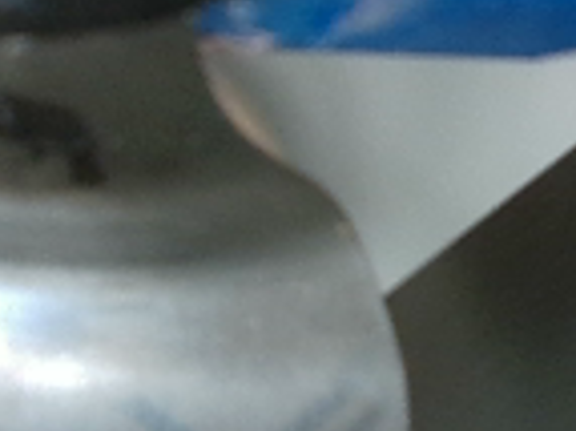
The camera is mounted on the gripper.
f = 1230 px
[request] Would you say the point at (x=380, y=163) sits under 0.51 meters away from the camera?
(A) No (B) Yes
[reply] (B)
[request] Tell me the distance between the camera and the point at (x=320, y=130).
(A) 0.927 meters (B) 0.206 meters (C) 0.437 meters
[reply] (B)
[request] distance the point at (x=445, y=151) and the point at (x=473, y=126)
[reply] 0.006 meters
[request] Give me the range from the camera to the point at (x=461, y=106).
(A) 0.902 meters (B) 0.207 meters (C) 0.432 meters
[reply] (B)
